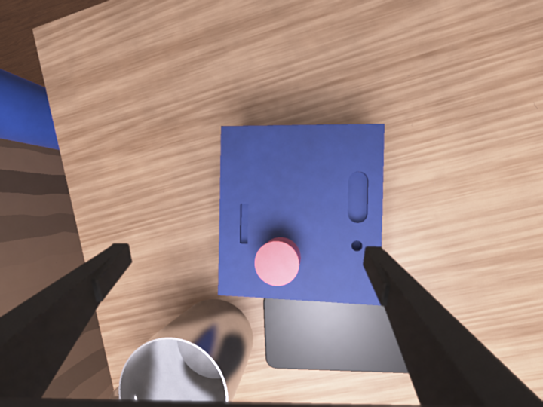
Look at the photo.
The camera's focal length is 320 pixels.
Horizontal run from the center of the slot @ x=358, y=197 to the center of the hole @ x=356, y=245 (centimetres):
3.9 cm
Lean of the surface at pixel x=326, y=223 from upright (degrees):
90 degrees
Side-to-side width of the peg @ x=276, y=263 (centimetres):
3.3 cm
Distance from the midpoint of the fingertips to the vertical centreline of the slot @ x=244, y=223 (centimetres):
3.6 cm
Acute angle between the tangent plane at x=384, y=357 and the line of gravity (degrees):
90 degrees
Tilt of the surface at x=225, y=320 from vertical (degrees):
1 degree
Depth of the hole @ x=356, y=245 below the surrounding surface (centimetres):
1.2 cm
